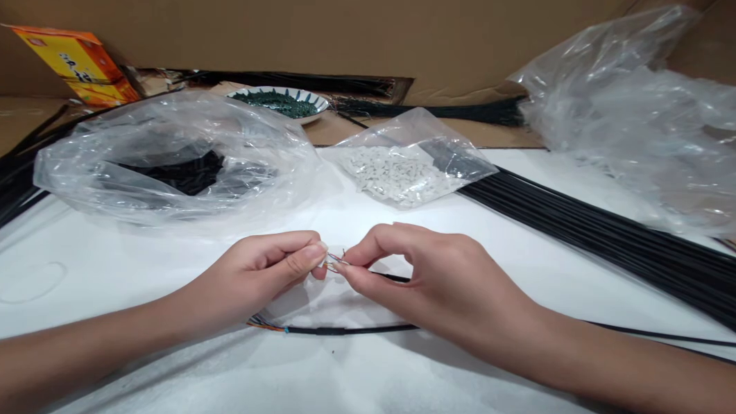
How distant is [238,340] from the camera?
0.426 ft

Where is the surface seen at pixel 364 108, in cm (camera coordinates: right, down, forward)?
(-1.0, -24.2, 44.1)

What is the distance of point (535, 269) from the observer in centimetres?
23.2

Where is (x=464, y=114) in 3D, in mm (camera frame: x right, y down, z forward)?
(188, -242, 498)

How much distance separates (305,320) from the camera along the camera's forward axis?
15.0cm

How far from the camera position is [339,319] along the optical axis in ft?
0.508

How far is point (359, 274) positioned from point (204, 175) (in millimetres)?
251

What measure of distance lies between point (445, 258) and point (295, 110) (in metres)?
0.440

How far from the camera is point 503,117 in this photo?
19.39 inches

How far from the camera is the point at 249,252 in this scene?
4.71 inches

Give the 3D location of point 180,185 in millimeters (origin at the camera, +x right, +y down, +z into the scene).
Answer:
(-213, -34, 228)

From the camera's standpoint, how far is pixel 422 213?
267mm

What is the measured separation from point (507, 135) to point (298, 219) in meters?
0.455

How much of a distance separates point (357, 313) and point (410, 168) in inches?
9.17

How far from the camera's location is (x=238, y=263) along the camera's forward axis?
0.377ft

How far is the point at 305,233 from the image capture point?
0.143 m
